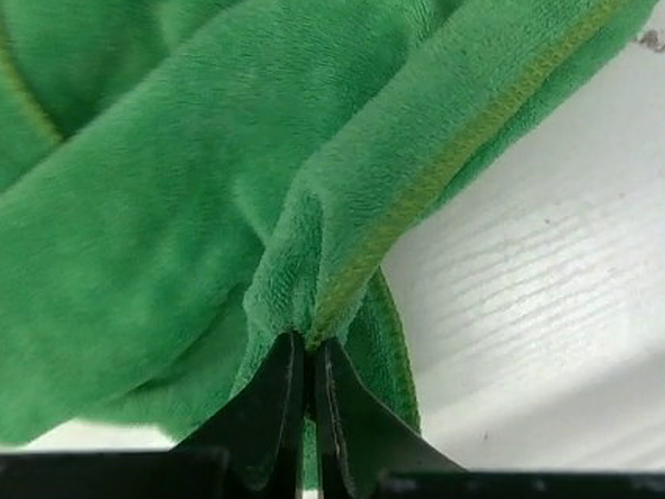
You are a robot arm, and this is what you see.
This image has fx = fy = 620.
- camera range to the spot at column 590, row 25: 143 mm
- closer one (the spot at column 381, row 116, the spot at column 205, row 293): the spot at column 381, row 116
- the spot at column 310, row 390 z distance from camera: 122 mm
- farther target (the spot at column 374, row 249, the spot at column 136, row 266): the spot at column 136, row 266
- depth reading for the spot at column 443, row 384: 196 mm
